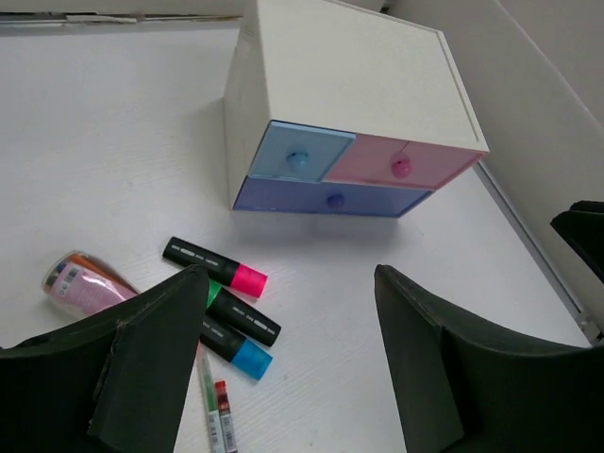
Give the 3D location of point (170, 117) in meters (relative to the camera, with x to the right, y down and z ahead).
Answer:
(-0.159, -0.135, 0.435)

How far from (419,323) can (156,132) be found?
1.330 ft

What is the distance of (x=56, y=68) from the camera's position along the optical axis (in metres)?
0.410

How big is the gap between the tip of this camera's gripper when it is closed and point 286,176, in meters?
0.216

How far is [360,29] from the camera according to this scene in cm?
37.4

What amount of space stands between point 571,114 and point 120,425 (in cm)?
66.2

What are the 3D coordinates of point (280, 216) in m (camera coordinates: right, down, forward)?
(-0.028, -0.018, 0.434)

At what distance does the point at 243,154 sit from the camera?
0.355 meters

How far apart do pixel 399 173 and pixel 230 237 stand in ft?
0.618

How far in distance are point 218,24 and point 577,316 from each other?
0.703m

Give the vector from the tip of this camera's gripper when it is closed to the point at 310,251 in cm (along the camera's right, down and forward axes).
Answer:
(1.3, 0.7, 28.0)

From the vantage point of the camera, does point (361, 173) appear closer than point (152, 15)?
Yes

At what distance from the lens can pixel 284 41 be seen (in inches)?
12.71

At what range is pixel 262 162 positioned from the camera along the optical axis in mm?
327

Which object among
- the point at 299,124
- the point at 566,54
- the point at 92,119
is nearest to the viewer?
the point at 299,124

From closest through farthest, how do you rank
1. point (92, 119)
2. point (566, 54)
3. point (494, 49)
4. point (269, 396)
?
1. point (269, 396)
2. point (92, 119)
3. point (566, 54)
4. point (494, 49)

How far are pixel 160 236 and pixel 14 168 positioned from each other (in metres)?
0.150

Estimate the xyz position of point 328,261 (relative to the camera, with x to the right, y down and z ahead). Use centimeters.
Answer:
(2.8, 3.5, 43.3)

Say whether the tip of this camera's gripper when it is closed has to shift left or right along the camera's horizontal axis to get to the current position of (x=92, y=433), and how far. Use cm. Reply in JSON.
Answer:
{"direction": "left", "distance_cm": 3.6}

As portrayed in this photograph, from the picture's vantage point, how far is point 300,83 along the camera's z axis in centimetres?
30.8

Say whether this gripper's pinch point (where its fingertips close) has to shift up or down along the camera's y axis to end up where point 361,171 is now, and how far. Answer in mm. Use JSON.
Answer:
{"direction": "up", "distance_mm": 76}

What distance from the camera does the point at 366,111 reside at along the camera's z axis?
1.065 ft

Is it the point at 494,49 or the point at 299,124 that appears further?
the point at 494,49

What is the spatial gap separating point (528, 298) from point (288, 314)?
37.2 centimetres

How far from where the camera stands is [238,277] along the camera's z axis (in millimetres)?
369

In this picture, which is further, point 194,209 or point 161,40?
point 161,40

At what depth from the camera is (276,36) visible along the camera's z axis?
12.65 inches
